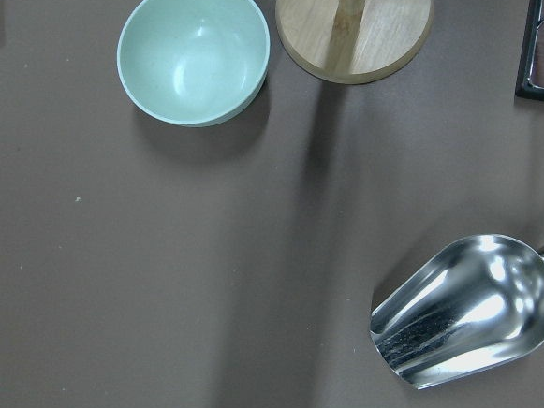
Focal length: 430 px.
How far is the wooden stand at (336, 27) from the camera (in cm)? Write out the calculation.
True span ≈ 14.1 cm
Edges: (278, 27), (429, 27)
Span in pixels = 429 − 278 = 151 px
Depth = focal length × true span ÷ span in pixels = 430 × 14.1 ÷ 151 = 40.2 cm
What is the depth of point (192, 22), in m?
0.413
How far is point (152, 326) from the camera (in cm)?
39.3
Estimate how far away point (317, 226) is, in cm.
39.2
